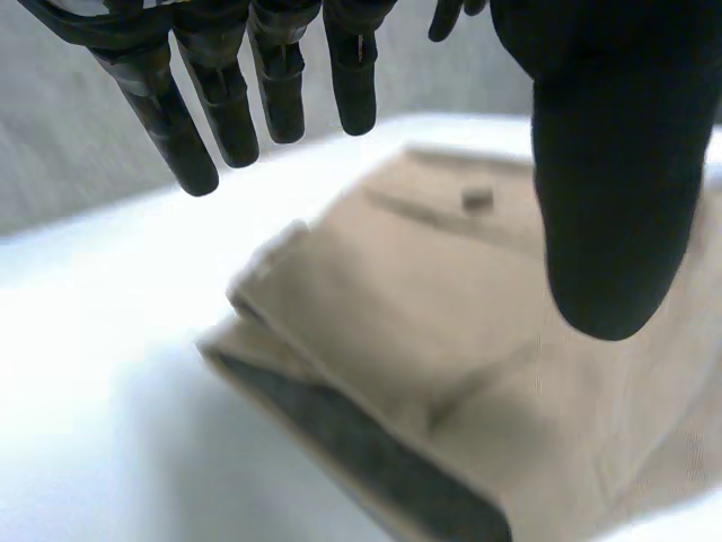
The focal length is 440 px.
what is distance of the surface at (163, 405) to the camera
A rough figure will do.

The depth is 13 inches.

what is distance of the surface at (51, 365) to the camera
A rough figure will do.

The depth is 16 inches.

what is distance of the surface at (50, 151) to the camera
A rough figure will do.

The depth is 25 inches.

what is distance of the surface at (131, 340) to the camera
A rough figure will do.

The depth is 17 inches.

what is distance of the surface at (69, 448) to the camera
A rough figure will do.

The depth is 12 inches.

what is distance of the surface at (54, 393) to the camera
A rough figure will do.

The depth is 14 inches.

Is the surface at (137, 273) less than 11 inches out from the lens?

no

